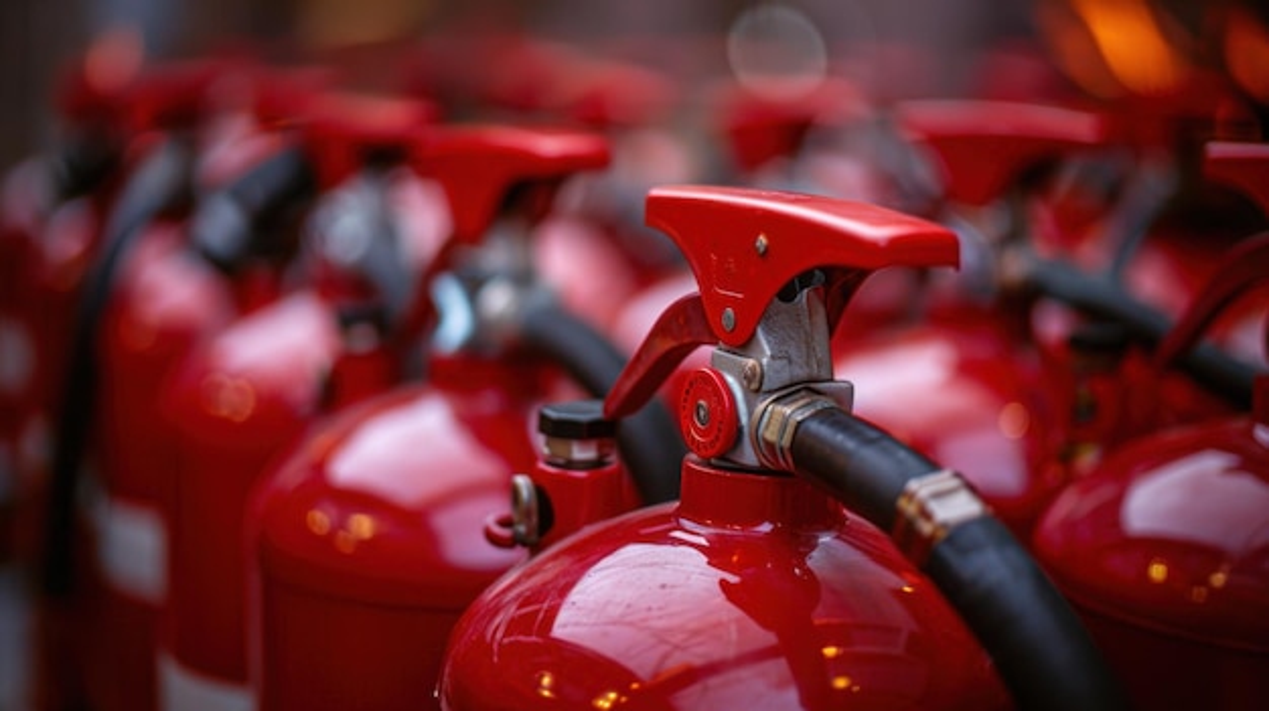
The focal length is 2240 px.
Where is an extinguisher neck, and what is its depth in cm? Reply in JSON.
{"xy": [755, 499], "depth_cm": 73.8}
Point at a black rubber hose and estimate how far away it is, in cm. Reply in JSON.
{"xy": [82, 357], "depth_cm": 135.1}
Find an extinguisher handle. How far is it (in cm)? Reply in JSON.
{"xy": [763, 266], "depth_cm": 72.2}
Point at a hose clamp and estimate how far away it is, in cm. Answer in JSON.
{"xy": [933, 513], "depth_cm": 66.7}
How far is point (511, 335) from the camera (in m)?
0.94
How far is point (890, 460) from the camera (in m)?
0.68
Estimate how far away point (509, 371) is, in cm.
94.0
